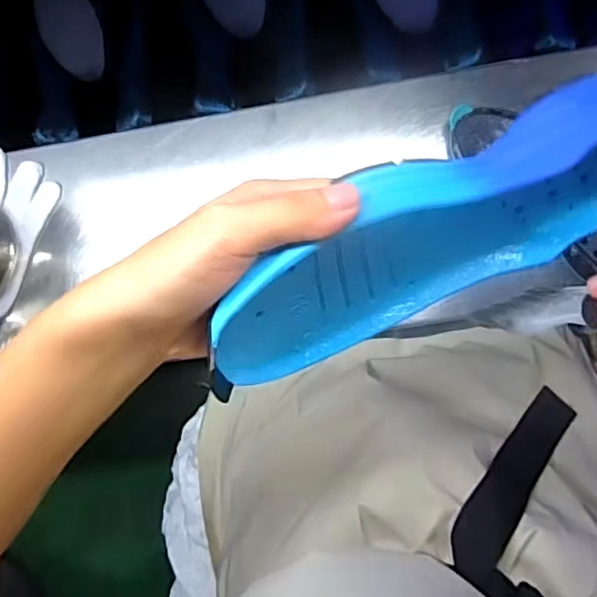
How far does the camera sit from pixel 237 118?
1.789 feet

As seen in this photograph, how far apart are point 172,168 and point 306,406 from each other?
26.5 centimetres

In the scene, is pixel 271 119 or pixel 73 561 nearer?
pixel 271 119

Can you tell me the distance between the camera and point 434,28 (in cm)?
57.1

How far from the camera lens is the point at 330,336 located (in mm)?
283

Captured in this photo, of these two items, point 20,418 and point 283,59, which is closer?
point 20,418

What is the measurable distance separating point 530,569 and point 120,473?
0.984m

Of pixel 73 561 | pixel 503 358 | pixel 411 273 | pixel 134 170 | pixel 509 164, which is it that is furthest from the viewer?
pixel 73 561

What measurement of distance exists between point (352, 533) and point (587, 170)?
256mm

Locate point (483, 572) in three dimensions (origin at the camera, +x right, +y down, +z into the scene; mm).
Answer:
(111, 156, 372)

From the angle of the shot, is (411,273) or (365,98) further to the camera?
(365,98)

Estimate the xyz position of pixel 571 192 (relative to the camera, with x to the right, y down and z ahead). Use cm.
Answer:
(13.9, -5.6, 27.9)

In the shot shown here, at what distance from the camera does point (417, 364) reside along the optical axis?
0.478 meters

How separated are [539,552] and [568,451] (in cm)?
11.2

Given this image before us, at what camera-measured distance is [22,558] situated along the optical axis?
114.0 centimetres

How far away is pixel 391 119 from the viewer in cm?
52.6

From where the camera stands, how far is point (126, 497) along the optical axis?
1.218 meters

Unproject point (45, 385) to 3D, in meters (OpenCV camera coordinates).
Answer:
(-0.102, 0.031, 0.243)

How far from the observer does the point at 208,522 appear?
1.757ft

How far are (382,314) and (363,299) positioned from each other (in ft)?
0.048

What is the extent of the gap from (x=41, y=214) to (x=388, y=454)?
1.351 ft

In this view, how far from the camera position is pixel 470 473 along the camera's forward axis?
39.3 cm

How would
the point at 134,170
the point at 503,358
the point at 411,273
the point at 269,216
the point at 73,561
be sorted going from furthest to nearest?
1. the point at 73,561
2. the point at 134,170
3. the point at 503,358
4. the point at 411,273
5. the point at 269,216
